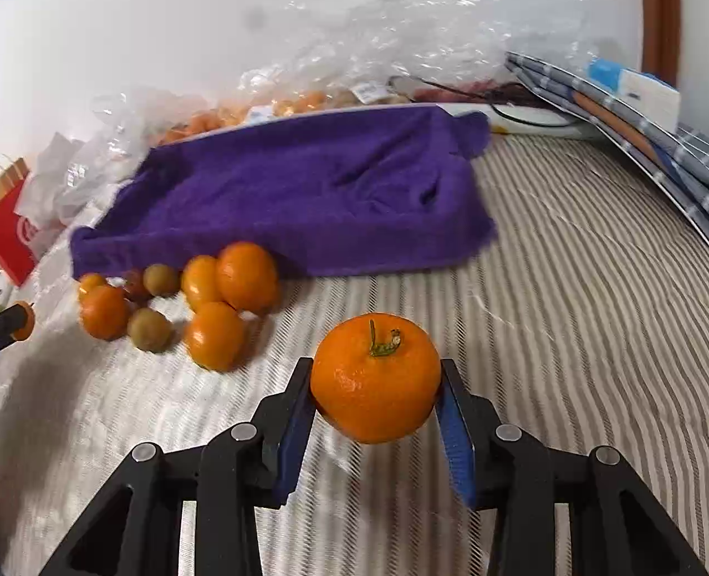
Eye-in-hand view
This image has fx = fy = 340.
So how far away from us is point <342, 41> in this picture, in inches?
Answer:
About 15.7 inches
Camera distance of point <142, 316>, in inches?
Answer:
About 7.2 inches
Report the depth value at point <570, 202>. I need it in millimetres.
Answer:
About 225 millimetres
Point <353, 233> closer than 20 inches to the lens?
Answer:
Yes
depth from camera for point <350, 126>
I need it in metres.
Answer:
About 0.330 metres
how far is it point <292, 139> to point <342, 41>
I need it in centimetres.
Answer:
About 20.2 centimetres
